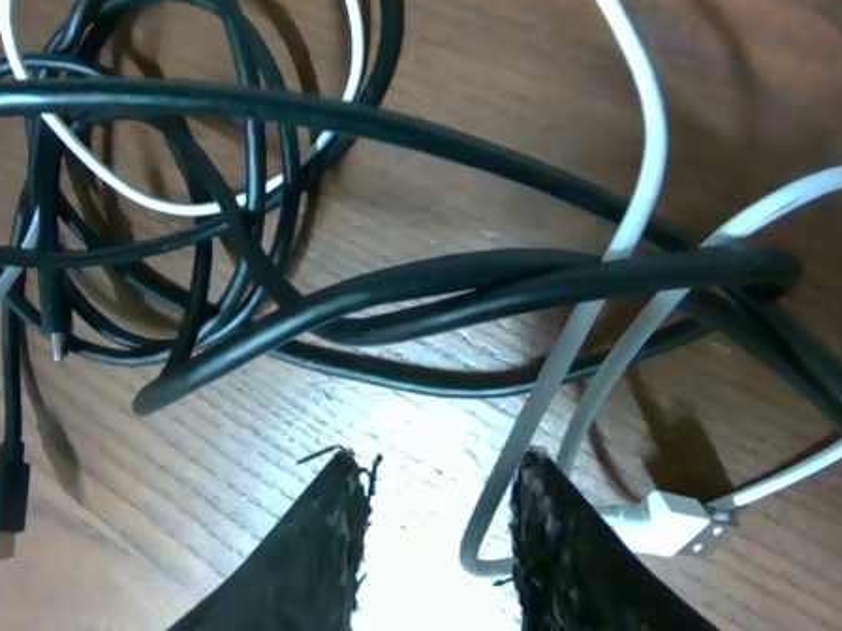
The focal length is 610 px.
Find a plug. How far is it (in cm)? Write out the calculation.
Location: (6, 491)
Endpoints: (1, 559), (9, 441)
Span in pixels = sqrt((9 - 1)^2 + (559 - 441)^2) = 118 px
Physical span ≈ 3.5 cm
Depth = focal length * physical span / span in pixels = 610 * 3.5 / 118 = 18.1 cm
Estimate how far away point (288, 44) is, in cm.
16.1
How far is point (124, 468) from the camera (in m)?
0.18
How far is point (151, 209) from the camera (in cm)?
17.5
